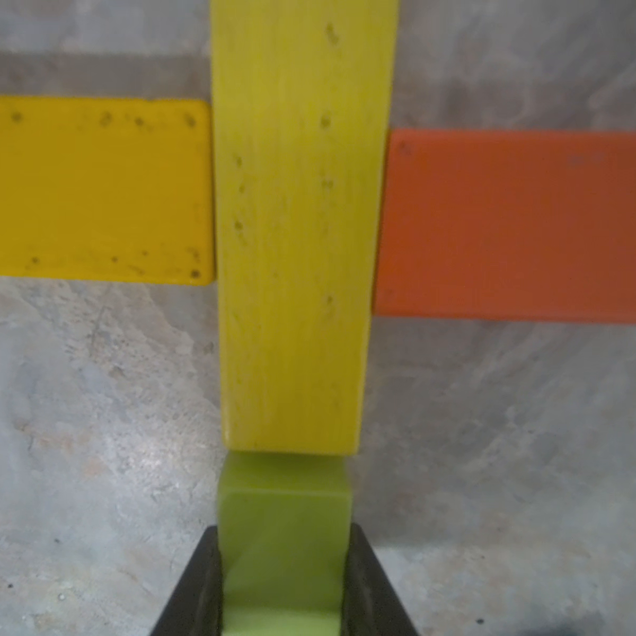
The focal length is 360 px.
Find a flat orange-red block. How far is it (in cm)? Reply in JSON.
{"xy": [556, 225], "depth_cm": 6.1}
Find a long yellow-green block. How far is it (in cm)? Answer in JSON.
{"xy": [295, 221], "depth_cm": 6.3}
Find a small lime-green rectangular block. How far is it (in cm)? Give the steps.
Position in the image: (284, 512)
Edge pixels: (218, 543), (348, 543)
Apparent size = 348 - 218 = 130 px
Real size ≈ 2.8 cm
Depth = focal length × real size / apparent size = 360 × 2.8 / 130 = 7.8 cm
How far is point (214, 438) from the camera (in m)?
0.093
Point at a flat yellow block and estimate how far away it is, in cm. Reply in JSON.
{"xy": [51, 190], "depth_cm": 6.5}
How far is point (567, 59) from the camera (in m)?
0.067
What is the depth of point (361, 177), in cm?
6.0
